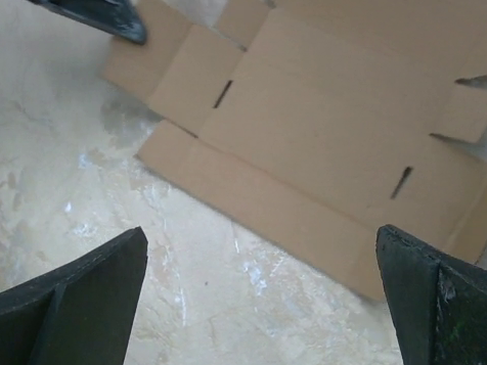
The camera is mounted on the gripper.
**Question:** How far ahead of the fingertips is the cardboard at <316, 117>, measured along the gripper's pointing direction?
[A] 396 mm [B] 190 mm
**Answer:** [B] 190 mm

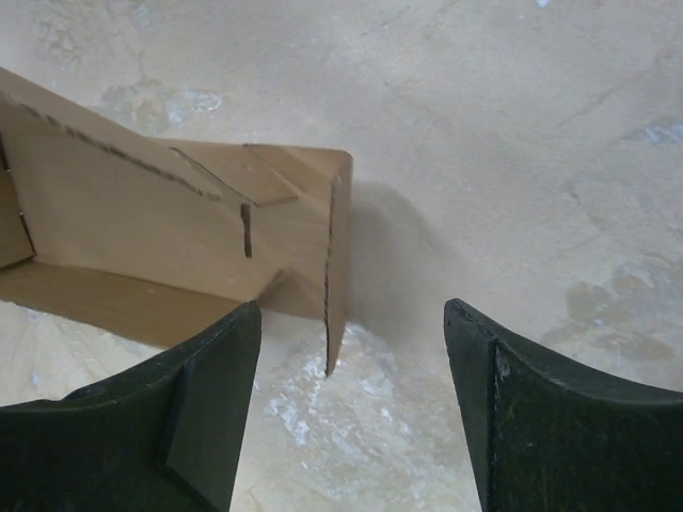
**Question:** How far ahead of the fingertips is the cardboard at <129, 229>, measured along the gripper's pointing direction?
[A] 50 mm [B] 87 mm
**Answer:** [B] 87 mm

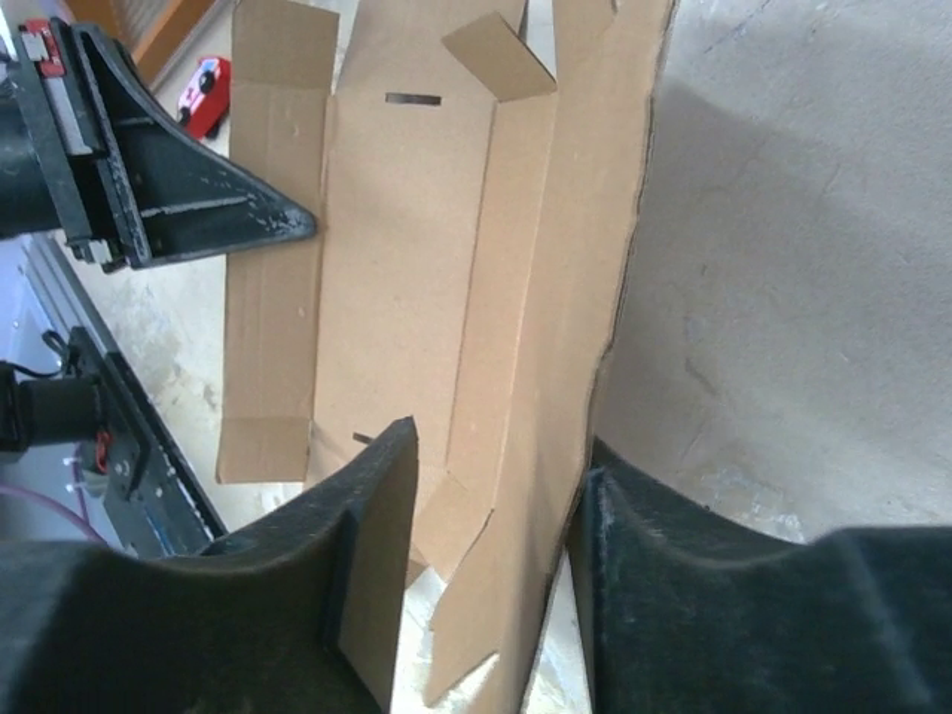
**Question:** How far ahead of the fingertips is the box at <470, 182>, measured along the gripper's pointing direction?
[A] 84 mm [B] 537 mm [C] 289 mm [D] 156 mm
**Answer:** [D] 156 mm

